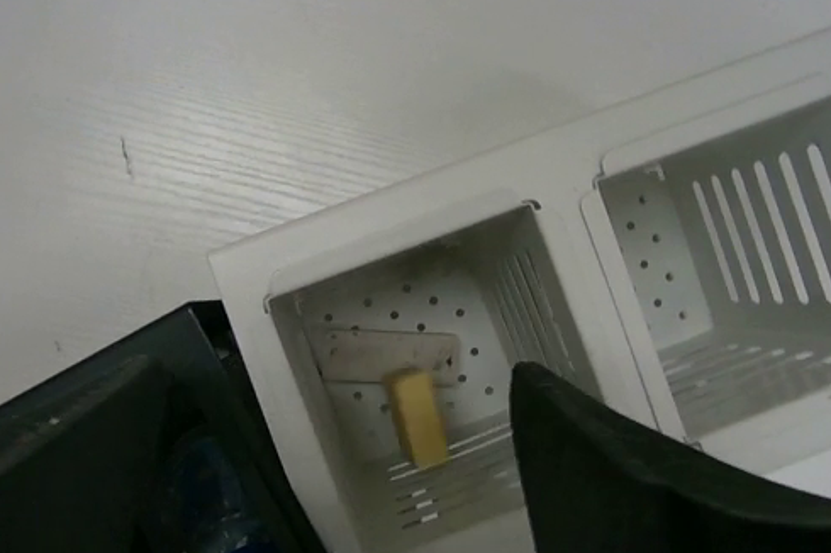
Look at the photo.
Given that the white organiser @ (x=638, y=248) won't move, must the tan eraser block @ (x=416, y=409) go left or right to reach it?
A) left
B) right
B
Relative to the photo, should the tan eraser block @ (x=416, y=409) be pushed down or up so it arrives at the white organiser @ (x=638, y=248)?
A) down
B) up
B
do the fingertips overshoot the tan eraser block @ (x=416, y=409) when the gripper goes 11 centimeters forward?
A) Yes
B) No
A
